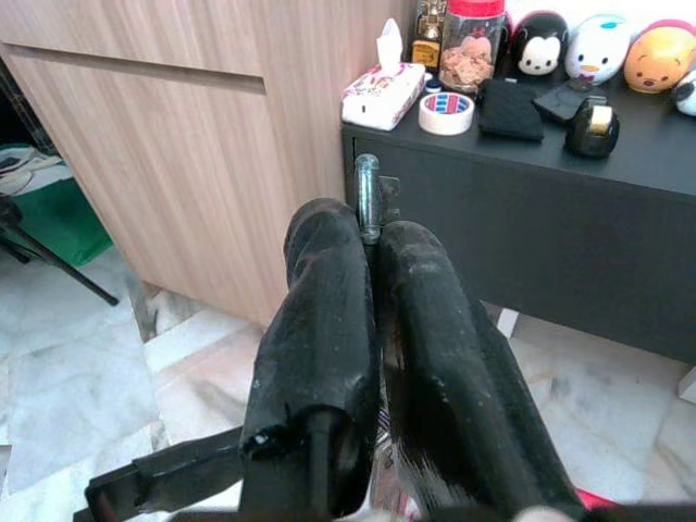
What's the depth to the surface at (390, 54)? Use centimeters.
74.5 centimeters.
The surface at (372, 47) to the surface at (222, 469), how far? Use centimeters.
81.4 centimeters.
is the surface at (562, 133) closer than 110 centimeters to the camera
Yes.
